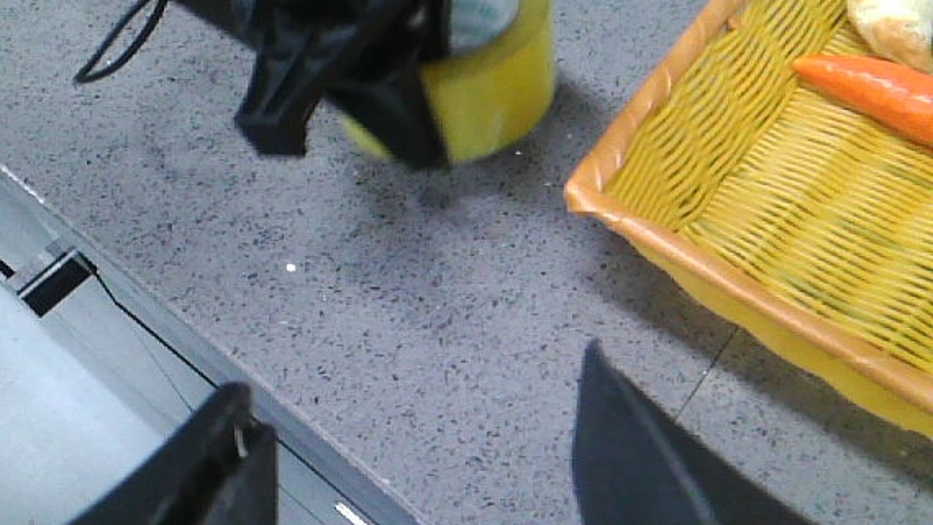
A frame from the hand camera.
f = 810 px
Relative to the yellow basket @ 786,209, the carrot @ 891,92 is, in the camera's directions, 55 mm to the right, 55 mm up and 12 mm forward.
Since the carrot won't move, the tape must go to the right in the image to meet it.
Toward the yellow basket @ 786,209, the tape must move in the image in this vertical direction: down.
